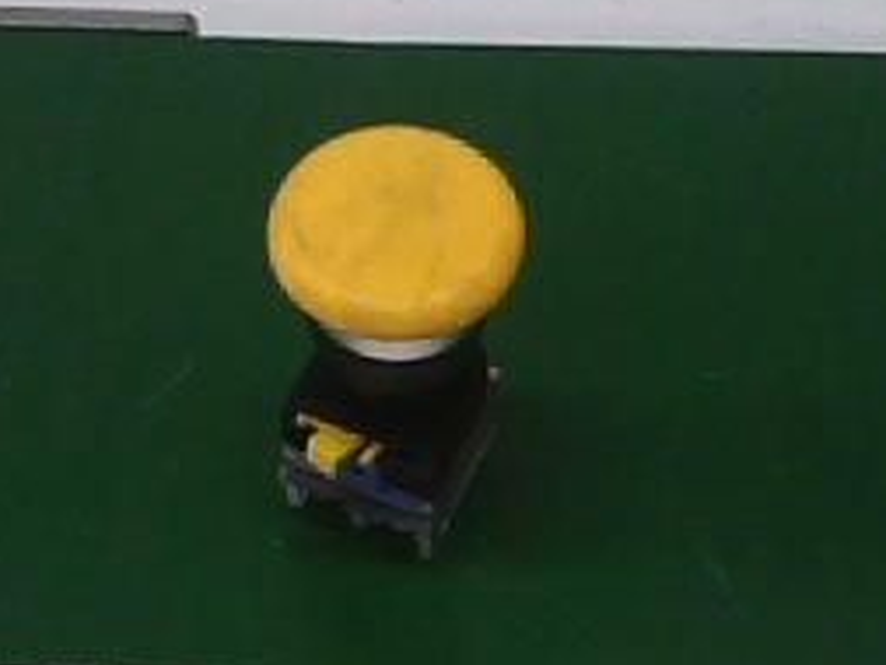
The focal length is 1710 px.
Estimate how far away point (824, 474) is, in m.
0.319
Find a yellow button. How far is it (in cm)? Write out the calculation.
Position in the image: (393, 225)
Edges: (267, 234), (523, 234)
Size in the image = 523 − 267 = 256 px
Actual size ≈ 3.9 cm
Depth = focal length × actual size / size in the image = 1710 × 3.9 / 256 = 26.1 cm
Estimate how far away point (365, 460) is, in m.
0.288
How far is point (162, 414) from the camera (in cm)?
32.5
